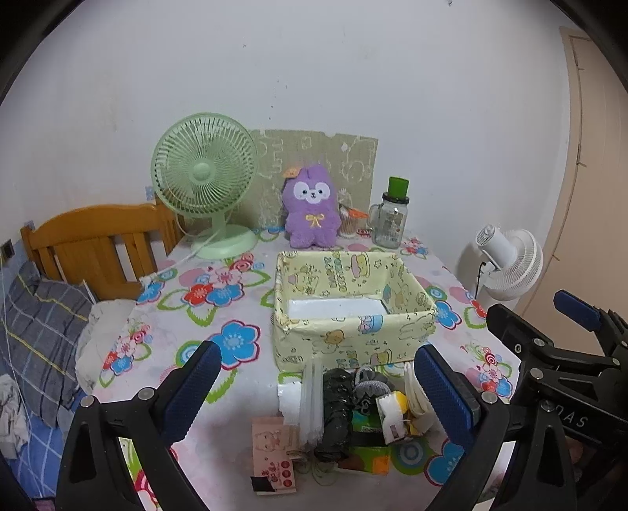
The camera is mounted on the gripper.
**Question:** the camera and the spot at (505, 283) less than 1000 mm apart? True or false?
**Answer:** True.

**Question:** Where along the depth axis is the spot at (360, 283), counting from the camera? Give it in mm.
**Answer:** About 405 mm.

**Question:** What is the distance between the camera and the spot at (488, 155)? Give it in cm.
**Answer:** About 64 cm.

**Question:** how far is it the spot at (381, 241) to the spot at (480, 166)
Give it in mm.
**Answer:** About 514 mm.

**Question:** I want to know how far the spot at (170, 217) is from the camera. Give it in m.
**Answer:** About 0.58 m.

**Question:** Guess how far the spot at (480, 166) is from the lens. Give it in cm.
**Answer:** About 66 cm.

